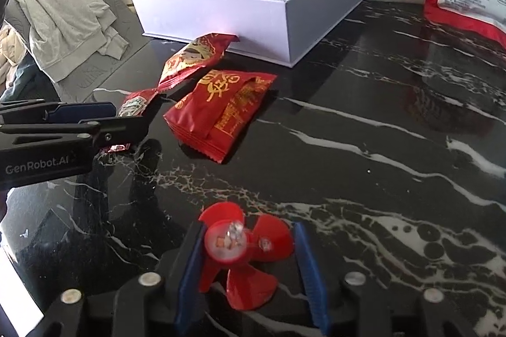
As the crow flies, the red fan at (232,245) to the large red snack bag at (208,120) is 8.8 centimetres.
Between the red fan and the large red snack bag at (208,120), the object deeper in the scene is the large red snack bag.
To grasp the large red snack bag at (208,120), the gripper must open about 4.2 centimetres.
